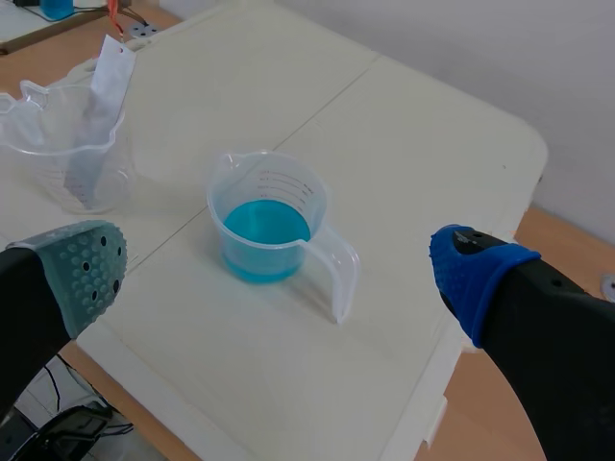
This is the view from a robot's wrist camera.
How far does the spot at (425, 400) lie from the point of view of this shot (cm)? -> 29.1
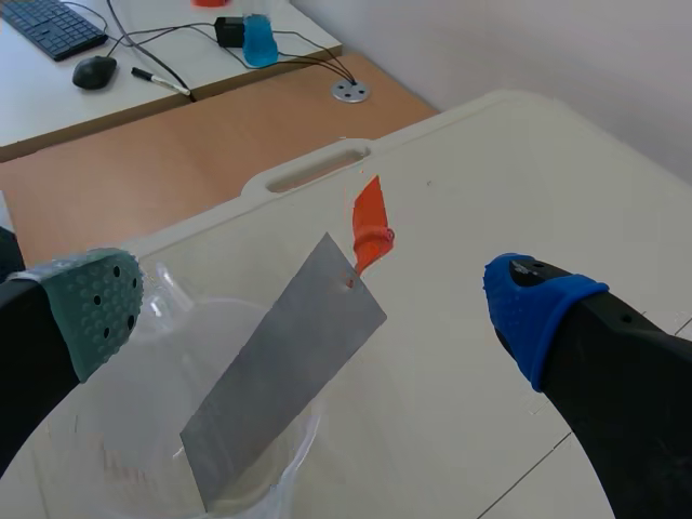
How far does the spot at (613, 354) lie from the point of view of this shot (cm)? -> 7.4
